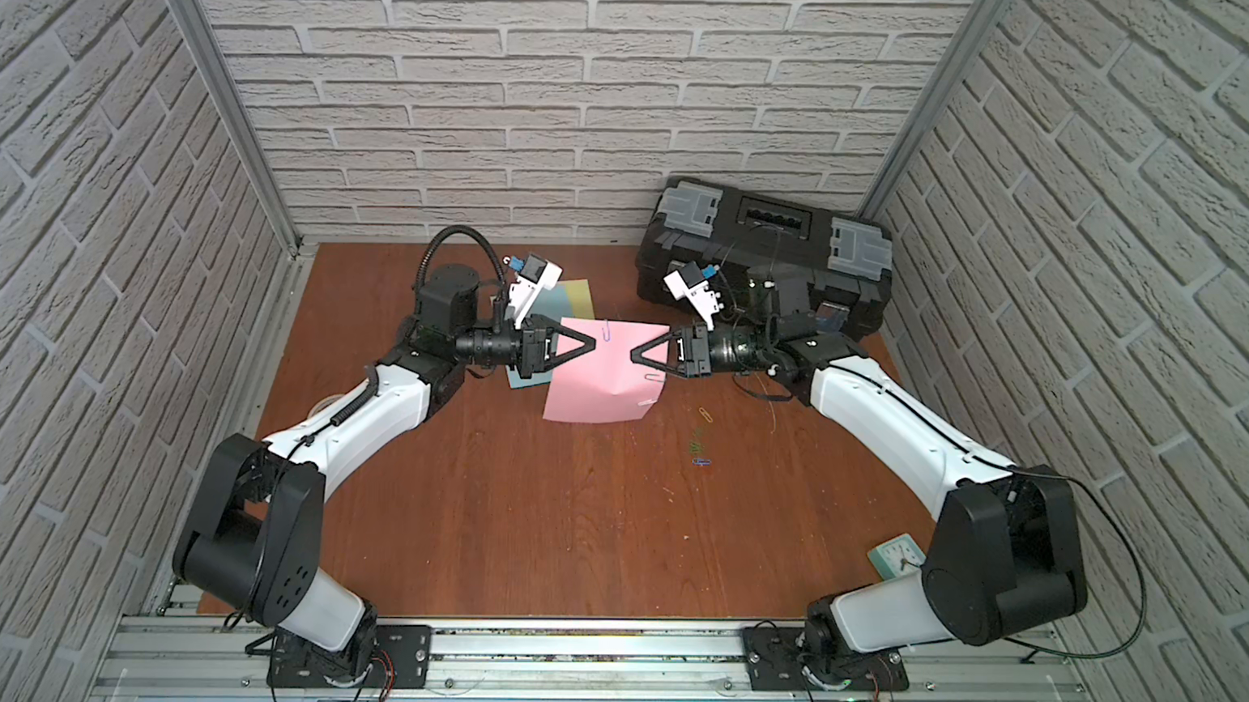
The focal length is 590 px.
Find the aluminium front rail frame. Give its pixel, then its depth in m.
(685, 661), 0.768 m
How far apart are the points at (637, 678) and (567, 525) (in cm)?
21.0
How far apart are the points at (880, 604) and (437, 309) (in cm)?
54.3
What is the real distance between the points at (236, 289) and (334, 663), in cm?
66.1
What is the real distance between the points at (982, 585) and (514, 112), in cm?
90.0
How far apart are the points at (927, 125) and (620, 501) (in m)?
0.830
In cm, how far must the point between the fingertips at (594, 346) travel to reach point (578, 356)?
2.5
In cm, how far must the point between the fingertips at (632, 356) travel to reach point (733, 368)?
12.9
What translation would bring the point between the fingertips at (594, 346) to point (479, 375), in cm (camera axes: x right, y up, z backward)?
-14.8, -3.7, 0.2
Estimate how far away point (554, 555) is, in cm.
83.7
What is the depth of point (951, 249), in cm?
97.1
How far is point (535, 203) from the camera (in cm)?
119.8
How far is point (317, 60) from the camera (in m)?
0.963
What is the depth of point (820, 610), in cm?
68.0
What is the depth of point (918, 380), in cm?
105.0
